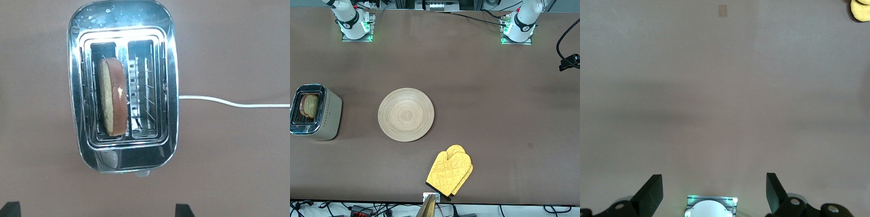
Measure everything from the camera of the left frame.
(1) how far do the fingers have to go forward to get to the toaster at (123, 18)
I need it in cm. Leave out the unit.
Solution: 21.2
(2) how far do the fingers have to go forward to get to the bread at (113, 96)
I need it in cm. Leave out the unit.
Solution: 16.1
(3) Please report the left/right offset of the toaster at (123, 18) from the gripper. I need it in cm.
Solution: 2.0 to the right
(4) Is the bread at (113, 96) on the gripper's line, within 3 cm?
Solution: No
